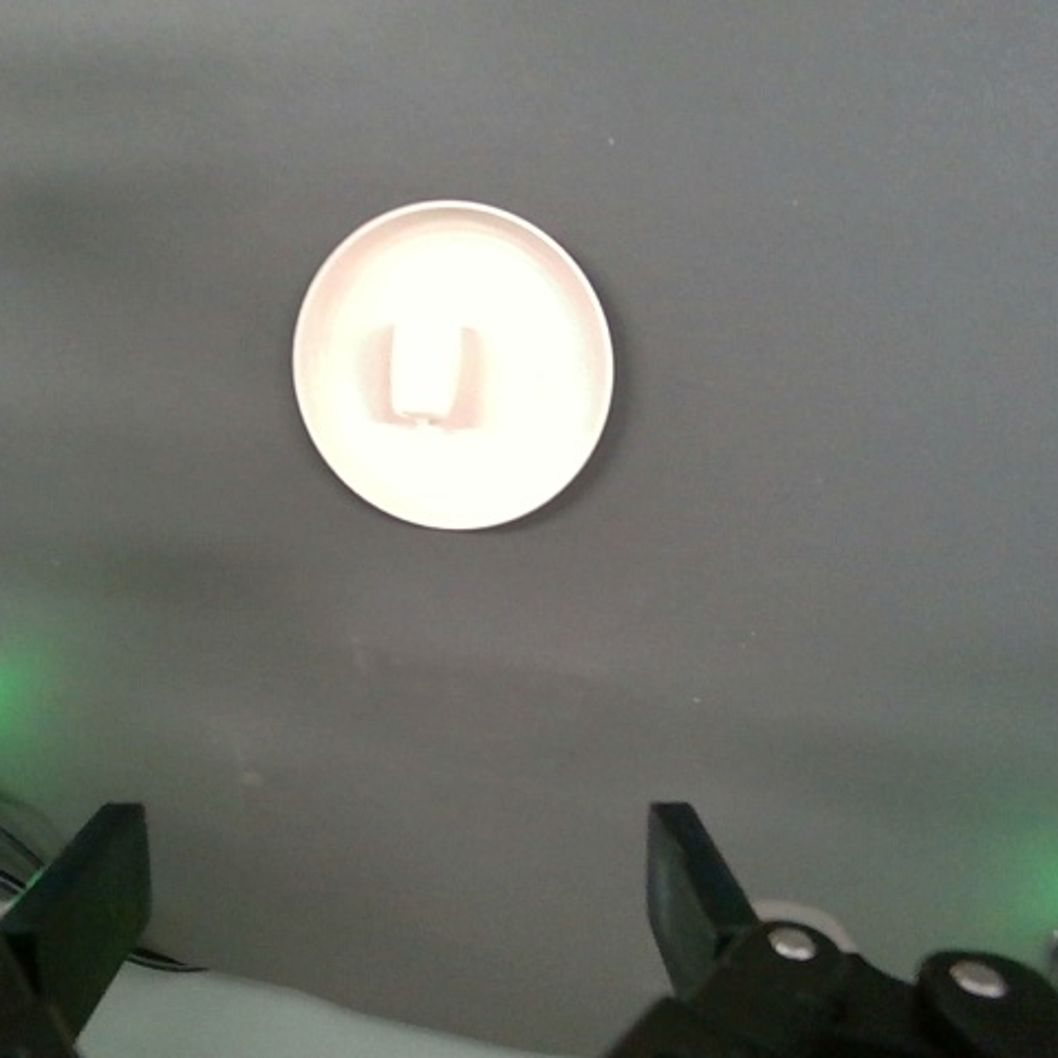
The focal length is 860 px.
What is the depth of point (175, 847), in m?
0.702
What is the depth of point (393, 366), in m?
0.502
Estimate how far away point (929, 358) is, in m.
0.483
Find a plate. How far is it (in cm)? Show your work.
Location: (543, 373)
Edges: (336, 249), (570, 483)
Span in pixels = sqrt((570 - 336)^2 + (483 - 249)^2) = 331 px
Actual span: about 19.8 cm
Depth = focal length * actual span / span in pixels = 860 * 19.8 / 331 = 51.4 cm
